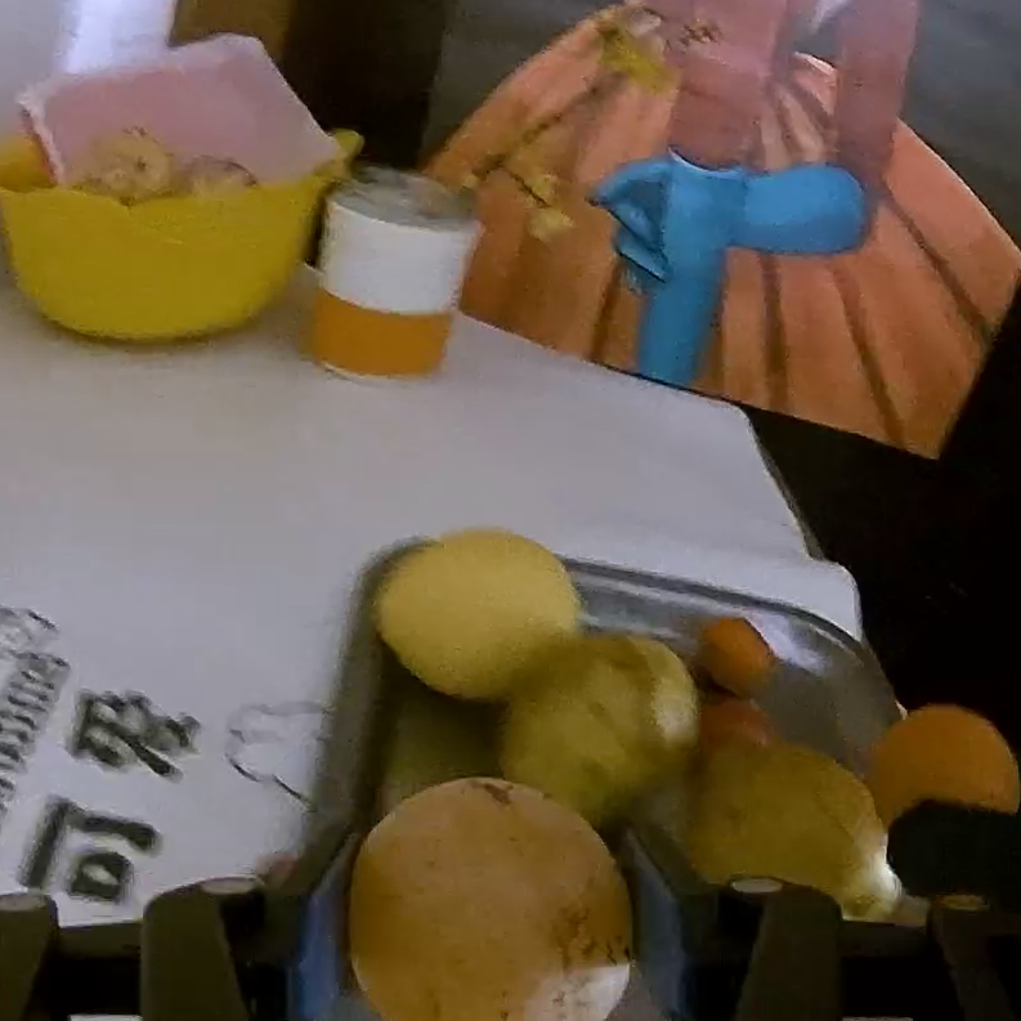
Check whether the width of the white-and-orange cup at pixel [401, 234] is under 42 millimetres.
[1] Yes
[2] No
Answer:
[2]
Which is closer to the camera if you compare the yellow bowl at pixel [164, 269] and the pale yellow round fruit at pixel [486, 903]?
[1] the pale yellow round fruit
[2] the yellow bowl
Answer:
[1]
